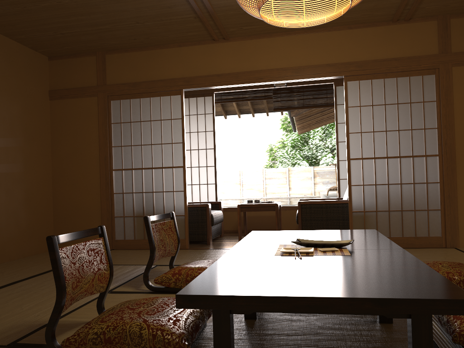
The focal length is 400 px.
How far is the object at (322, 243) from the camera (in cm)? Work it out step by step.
Endpoints: (292, 242), (351, 243)
Actual size ≈ 35.1 cm
Size in pixels = √((351 - 292)² + (243 - 242)²) = 59 px
Depth = focal length × actual size / size in pixels = 400 × 35.1 / 59 = 238.0 cm
